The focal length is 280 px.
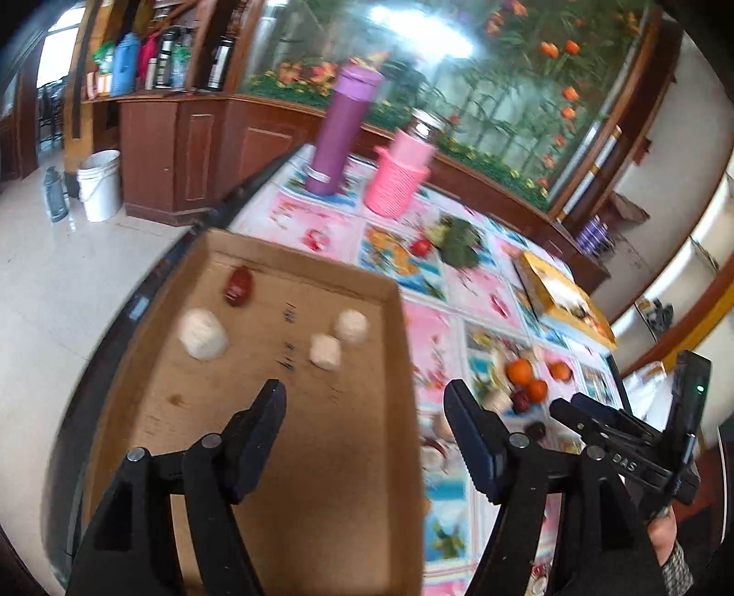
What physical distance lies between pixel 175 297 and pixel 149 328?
4.3 centimetres

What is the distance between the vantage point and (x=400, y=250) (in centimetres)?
40.8

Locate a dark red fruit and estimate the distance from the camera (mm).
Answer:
[239, 287], 230 mm

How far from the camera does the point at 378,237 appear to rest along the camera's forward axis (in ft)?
1.343

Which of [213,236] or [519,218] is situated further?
[519,218]

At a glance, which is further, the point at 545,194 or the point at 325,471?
the point at 545,194

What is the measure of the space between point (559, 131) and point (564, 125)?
0.053 metres

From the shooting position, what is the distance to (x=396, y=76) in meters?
0.942

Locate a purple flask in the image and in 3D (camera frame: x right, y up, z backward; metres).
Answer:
(342,129), at (-0.035, 0.268, -0.359)

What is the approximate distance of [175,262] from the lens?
251 mm

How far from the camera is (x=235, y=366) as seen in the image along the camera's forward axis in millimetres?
204

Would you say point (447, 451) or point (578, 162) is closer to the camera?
point (447, 451)

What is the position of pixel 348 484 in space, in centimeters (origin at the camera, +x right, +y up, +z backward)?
(-1.2, -12.8, -17.6)

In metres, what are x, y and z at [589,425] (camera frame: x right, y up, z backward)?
(0.169, -0.088, -0.149)

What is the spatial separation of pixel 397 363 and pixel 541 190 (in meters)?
1.537

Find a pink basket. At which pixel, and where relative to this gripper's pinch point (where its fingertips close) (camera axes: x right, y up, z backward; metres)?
(397, 181), offset (0.050, 0.233, -0.277)

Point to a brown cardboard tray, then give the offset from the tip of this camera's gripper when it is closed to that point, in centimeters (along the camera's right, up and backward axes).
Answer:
(390, 349), offset (2.3, -0.3, -13.1)

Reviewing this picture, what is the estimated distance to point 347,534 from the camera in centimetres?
14.9

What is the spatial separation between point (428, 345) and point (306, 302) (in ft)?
0.456

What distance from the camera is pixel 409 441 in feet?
0.617

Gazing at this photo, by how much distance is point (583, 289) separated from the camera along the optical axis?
1.425 metres
